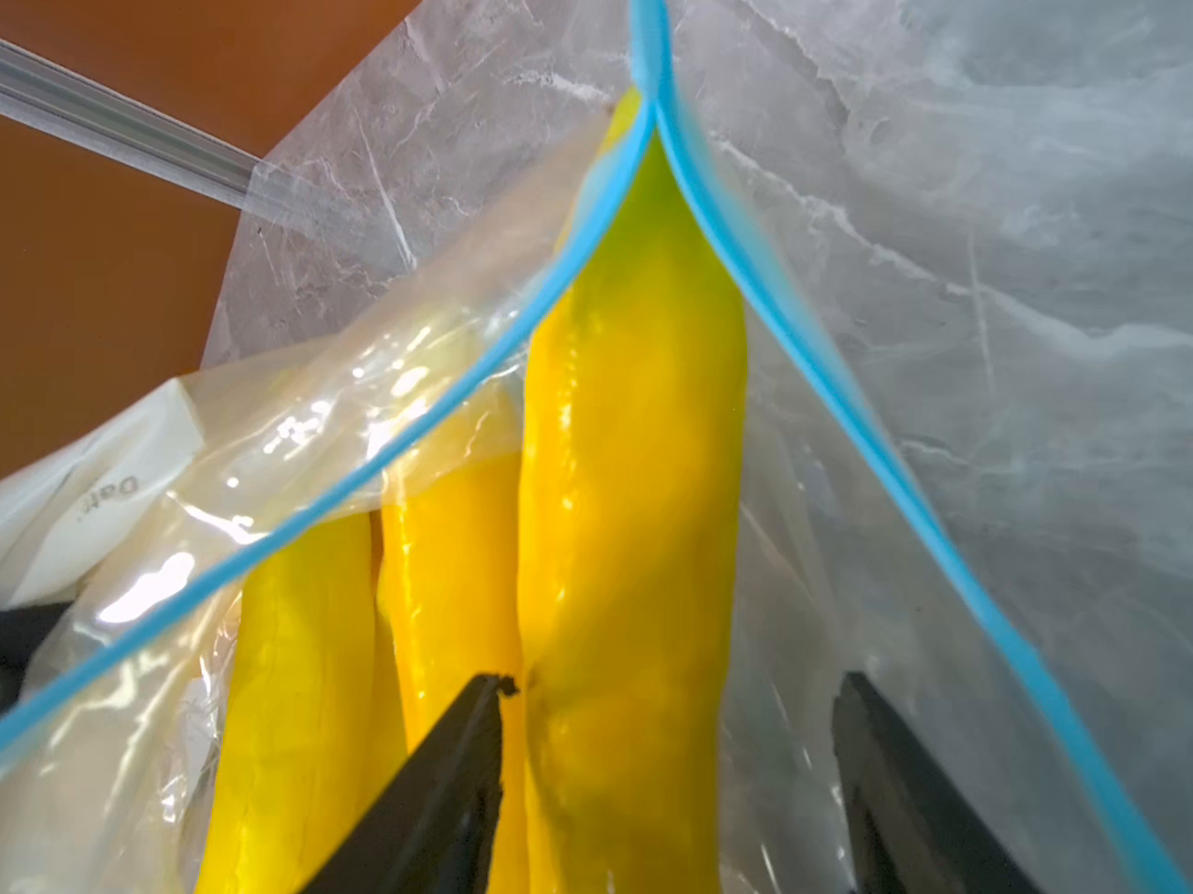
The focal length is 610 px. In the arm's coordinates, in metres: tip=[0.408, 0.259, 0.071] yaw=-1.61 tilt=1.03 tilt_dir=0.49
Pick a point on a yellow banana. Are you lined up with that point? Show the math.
Yellow banana: at (649, 816)
Spot straight below the gripper: (841, 680)
Gap right in the picture ≈ -0.004 m
Gap up in the picture ≈ -0.014 m
Picture right, in the arm's axes = (cos(yaw), sin(yaw)) = (cos(-1.61), sin(-1.61)) = (-0.039, -0.999)
Picture up, in the arm's axes = (-sin(yaw), cos(yaw)) = (0.999, -0.039)
Move = gap right * picture right + gap up * picture up = -0.004 * (-0.039, -0.999) + (-0.014) * (0.999, -0.039) = (-0.014, 0.005) m
New position = tip + move = (0.408, 0.259) + (-0.014, 0.005) = (0.394, 0.264) m
Length of the move = sqrt((-0.014)^2 + 0.005^2) = 0.015 m
Lined up (within 0.02 m)? 0.015 < 0.02, so yes
